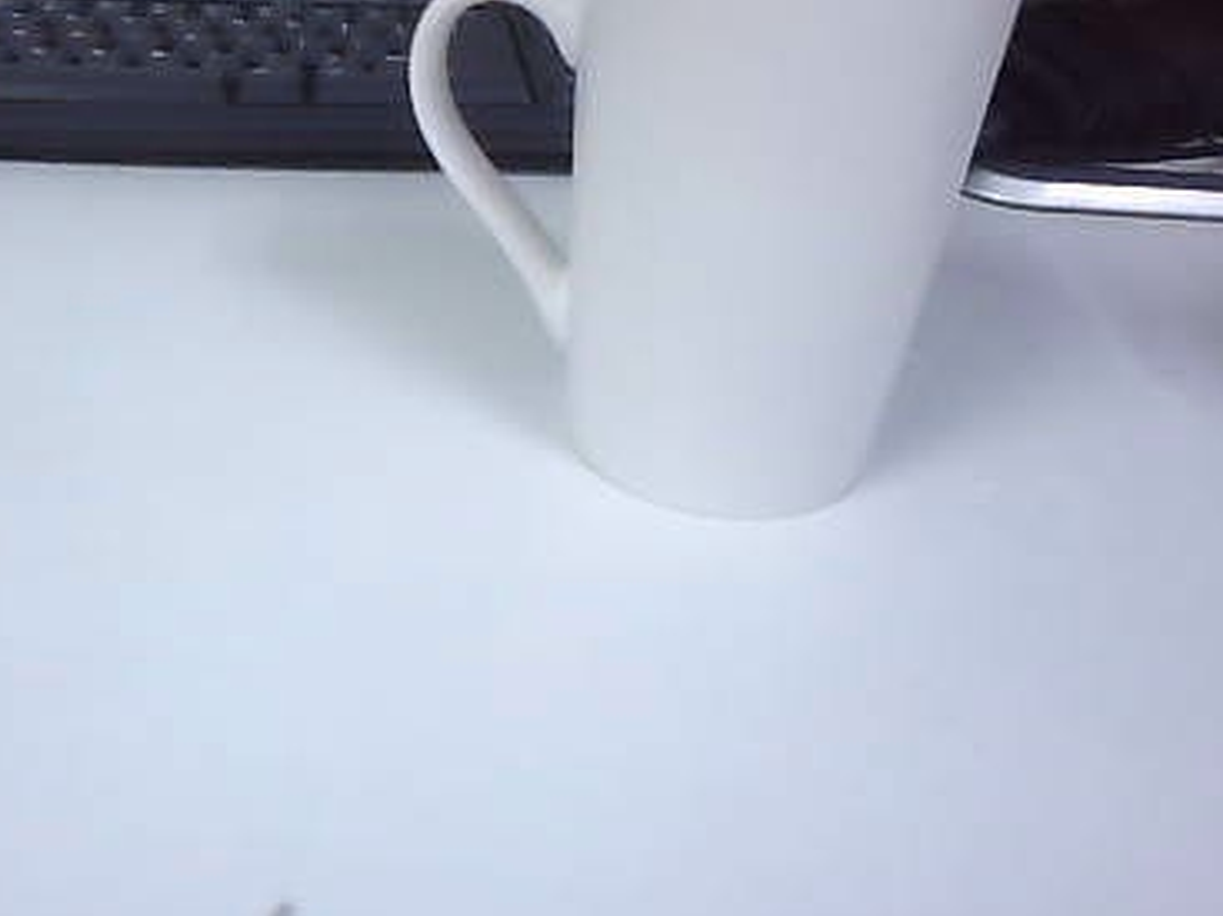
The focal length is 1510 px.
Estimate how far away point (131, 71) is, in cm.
47.5
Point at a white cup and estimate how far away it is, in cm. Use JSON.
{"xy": [781, 31], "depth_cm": 26.7}
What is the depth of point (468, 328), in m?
0.39
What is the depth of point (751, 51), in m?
0.27
